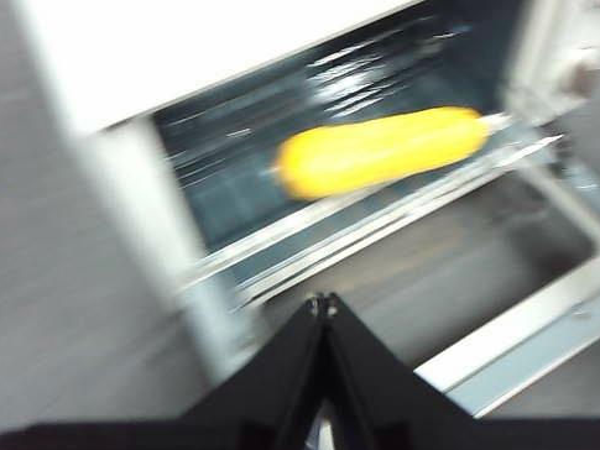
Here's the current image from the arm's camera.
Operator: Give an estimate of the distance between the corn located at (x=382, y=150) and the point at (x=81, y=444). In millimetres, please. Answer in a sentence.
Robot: The actual distance between the corn located at (x=382, y=150) and the point at (x=81, y=444) is close to 306 mm.
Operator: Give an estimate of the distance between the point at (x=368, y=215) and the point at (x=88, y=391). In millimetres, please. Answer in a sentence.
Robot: The actual distance between the point at (x=368, y=215) and the point at (x=88, y=391) is close to 224 mm.
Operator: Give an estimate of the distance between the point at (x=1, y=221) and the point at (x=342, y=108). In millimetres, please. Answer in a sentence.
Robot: The actual distance between the point at (x=1, y=221) and the point at (x=342, y=108) is close to 296 mm.
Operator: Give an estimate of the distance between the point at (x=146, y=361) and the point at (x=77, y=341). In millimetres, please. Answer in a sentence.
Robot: The actual distance between the point at (x=146, y=361) and the point at (x=77, y=341) is close to 55 mm.
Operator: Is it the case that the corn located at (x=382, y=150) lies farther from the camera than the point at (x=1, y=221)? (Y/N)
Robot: N
